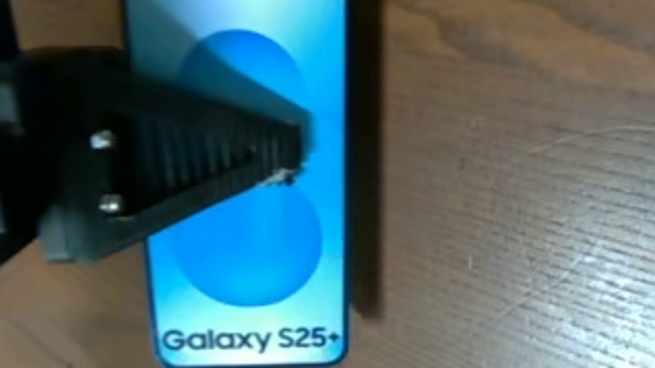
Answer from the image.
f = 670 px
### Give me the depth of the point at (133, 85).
Estimated at 0.225 m.

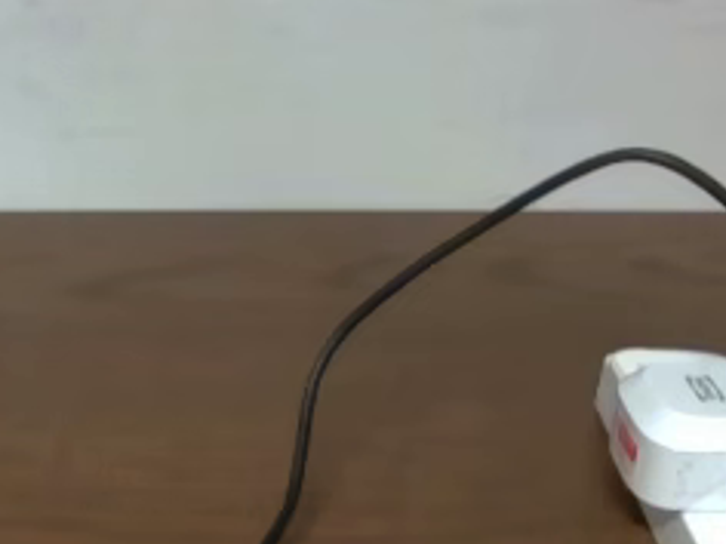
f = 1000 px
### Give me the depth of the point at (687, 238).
Estimated at 0.600 m.

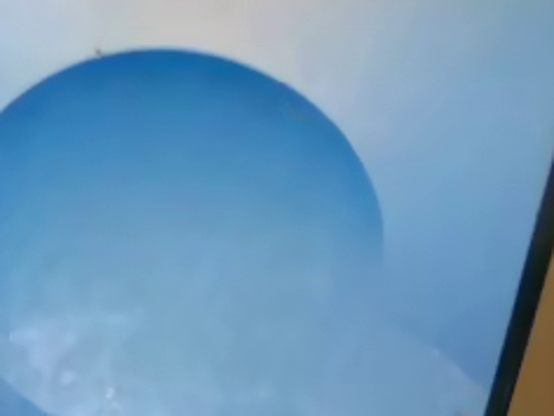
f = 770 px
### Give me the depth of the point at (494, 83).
Estimated at 0.076 m.

